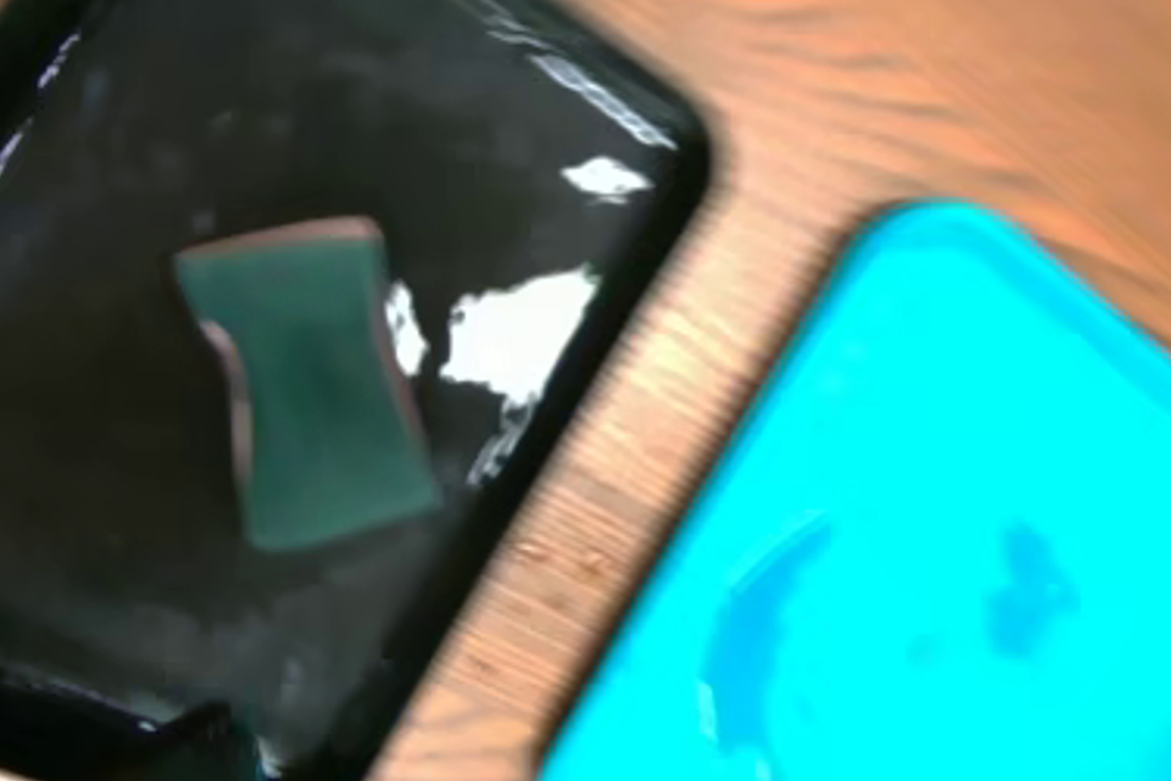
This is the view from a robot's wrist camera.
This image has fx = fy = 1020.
the sponge real width (centimetres)	4.9
the sponge max extent (centimetres)	9.8
d(the black rectangular tray at column 263, row 64, the sponge at column 282, row 285) (centimetres)	6.9
viewer distance to the sponge (centimetres)	31.3
